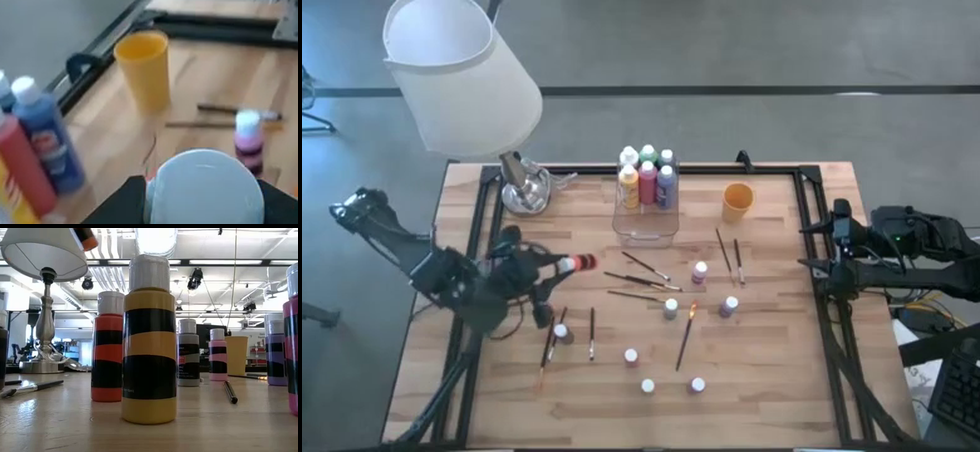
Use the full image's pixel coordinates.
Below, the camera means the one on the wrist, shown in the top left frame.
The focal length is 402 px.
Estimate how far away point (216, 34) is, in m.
0.759
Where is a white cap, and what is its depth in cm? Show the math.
Pixel: (202, 207)
Endpoints: (145, 213), (263, 213)
Apparent size = 263 - 145 = 118 px
Physical size ≈ 2.6 cm
Depth = focal length · physical size / apparent size = 402 · 2.6 / 118 = 8.9 cm
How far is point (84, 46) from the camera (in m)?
2.606
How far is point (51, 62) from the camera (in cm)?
253.8
